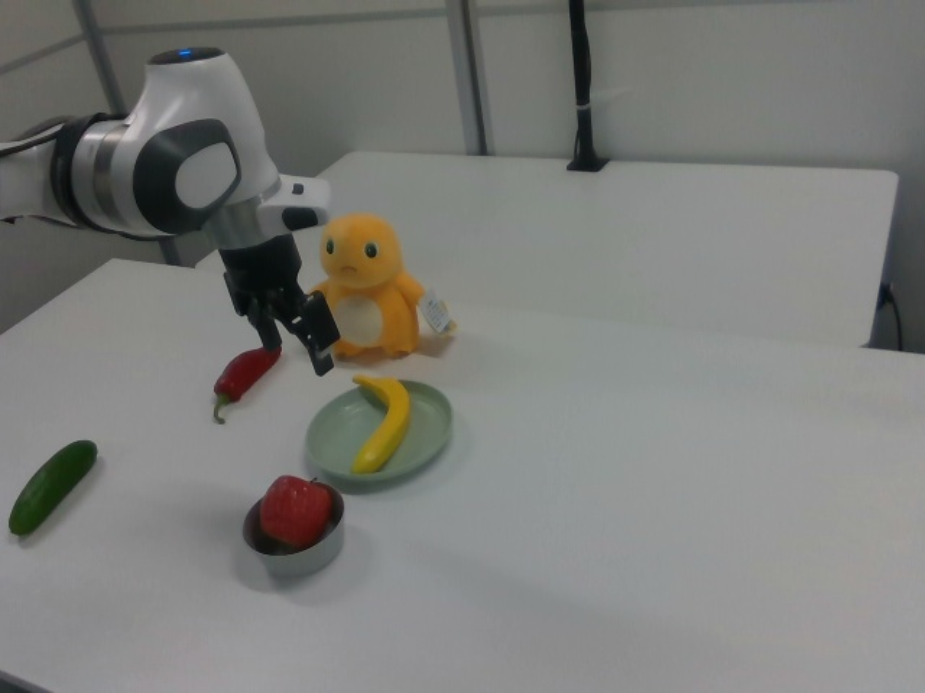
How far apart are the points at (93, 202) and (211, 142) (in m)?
0.112
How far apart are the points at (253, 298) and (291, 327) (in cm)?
5.4
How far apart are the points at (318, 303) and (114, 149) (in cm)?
24.7
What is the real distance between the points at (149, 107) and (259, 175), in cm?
11.9
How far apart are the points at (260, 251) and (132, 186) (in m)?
0.167
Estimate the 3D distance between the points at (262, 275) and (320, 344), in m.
0.091
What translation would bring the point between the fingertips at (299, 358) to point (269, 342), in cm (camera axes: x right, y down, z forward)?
-3.8, -1.8, 1.8
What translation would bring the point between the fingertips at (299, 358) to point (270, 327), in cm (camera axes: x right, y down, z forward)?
-3.5, -3.6, 1.3
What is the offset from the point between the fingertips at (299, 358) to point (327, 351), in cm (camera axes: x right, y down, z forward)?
3.8, -0.8, -4.9
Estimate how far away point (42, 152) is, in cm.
74.8
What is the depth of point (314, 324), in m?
0.886
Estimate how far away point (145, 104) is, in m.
0.740
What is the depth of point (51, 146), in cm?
75.0
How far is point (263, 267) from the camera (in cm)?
86.7
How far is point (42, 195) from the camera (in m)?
0.753
